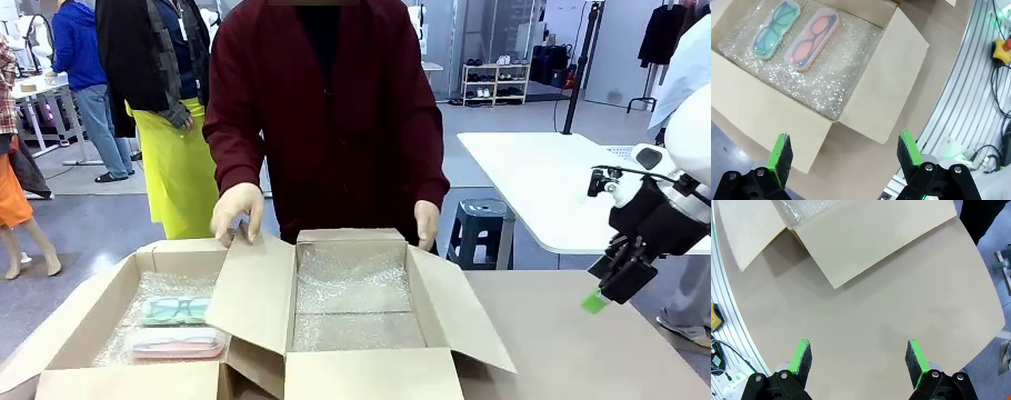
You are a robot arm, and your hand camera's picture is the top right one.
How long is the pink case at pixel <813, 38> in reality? 16.8 centimetres
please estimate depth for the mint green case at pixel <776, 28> 41.9 centimetres
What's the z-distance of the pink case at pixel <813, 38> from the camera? 44.6 centimetres
